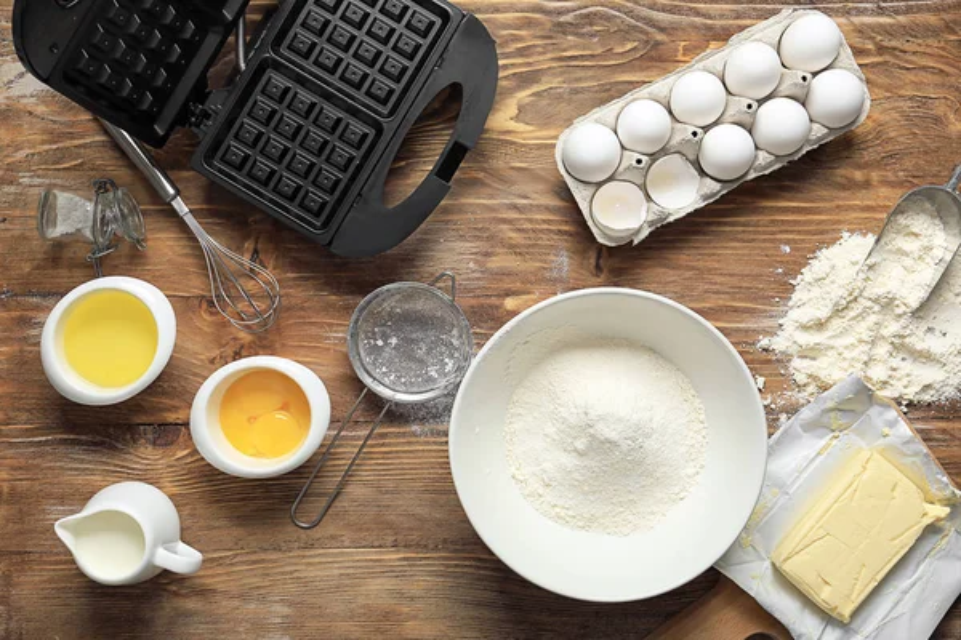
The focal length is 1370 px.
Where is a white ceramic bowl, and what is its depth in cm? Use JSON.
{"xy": [601, 551], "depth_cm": 105.7}
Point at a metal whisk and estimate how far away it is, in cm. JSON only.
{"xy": [223, 264], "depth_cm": 111.1}
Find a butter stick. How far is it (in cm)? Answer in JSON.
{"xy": [854, 533], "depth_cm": 107.3}
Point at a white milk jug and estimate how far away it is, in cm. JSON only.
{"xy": [127, 536], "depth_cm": 104.8}
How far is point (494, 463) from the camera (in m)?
1.062
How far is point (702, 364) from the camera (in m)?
1.048
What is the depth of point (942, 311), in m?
1.097
